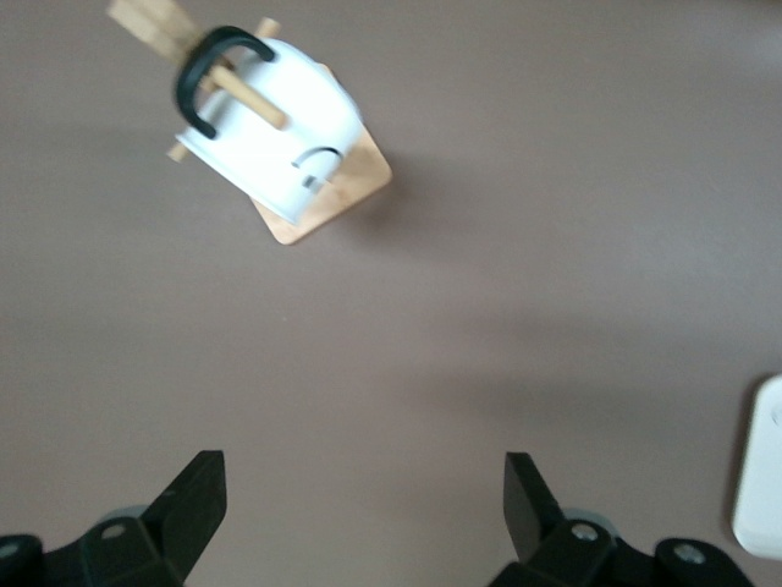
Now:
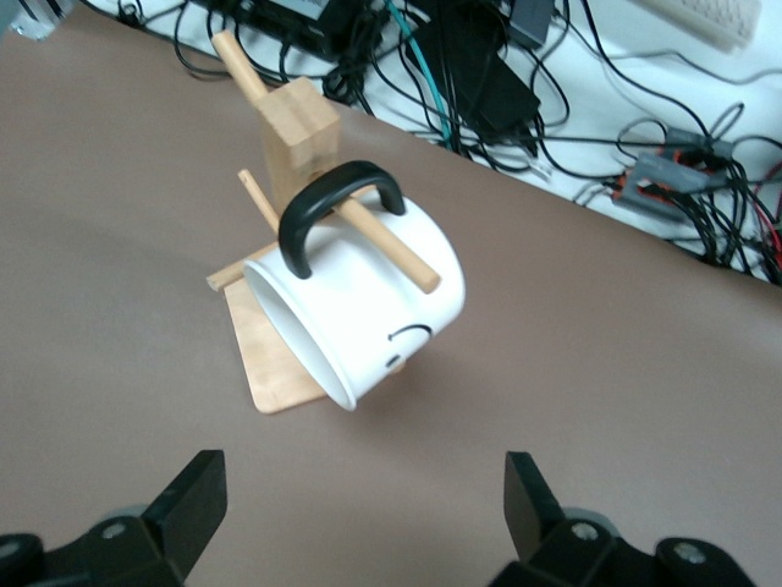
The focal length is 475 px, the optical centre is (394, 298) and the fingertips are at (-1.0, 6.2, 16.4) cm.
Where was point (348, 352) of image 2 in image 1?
[269, 188]
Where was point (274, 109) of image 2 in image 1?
[124, 13]
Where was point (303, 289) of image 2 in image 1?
[217, 147]
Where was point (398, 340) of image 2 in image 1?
[308, 165]
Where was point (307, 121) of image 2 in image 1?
[151, 14]
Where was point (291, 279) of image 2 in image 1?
[206, 142]
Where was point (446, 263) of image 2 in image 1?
[321, 92]
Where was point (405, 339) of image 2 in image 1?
[314, 162]
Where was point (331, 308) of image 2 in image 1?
[240, 156]
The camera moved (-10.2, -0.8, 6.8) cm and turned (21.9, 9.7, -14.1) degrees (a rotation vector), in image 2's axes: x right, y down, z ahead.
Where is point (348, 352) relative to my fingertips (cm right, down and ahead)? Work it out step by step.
Match in image 1: (269, 188)
Lens distortion: small
Without the rotation = (269, 188) rotated by (-21.9, -9.7, 14.1) degrees = (192, 331)
Parallax in x = 192 - 348 = -156 px
Pixels from centre = 192 - 394 = -202 px
Depth = (focal length · move right - pixels from centre · move ahead) / parallax = (475 · (-10.2) - (-202) · 6.8) / (-156) = (-4845 - (-1373.6)) / (-156) = -3471.4 / (-156) = 22.3 cm
Right of the camera = (x - centre x) · depth / focal length = (348 - 394) · 22.3 / 475 = -2.2 cm
Down from the camera = (y - centre y) · depth / focal length = (352 - 298) · 22.3 / 475 = 2.5 cm
Offset = (right, down, depth) - fingertips = (-2.2, 2.5, 22.3) - (-1.0, 6.2, 16.4) = (-1.2, -3.7, 5.9) cm
Would closing now pinch that exact spot? no
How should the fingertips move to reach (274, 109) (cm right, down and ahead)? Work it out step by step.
Match in image 1: (124, 13)
Lens distortion: small
Without the rotation = (124, 13) rotated by (-21.9, -9.7, 14.1) degrees = (117, 146)
Parallax in x = 117 - 274 = -157 px
Pixels from centre = 117 - 394 = -277 px
Depth = (focal length · move right - pixels from centre · move ahead) / parallax = (475 · (-10.2) - (-277) · 6.8) / (-157) = (-4845 - (-1883.6)) / (-157) = -2961.4 / (-157) = 18.9 cm
Right of the camera = (x - centre x) · depth / focal length = (274 - 394) · 18.9 / 475 = -4.8 cm
Down from the camera = (y - centre y) · depth / focal length = (109 - 298) · 18.9 / 475 = -7.5 cm
Offset = (right, down, depth) - fingertips = (-4.8, -7.5, 18.9) - (-1.0, 6.2, 16.4) = (-3.8, -13.7, 2.5) cm
Would closing now pinch that exact spot? no
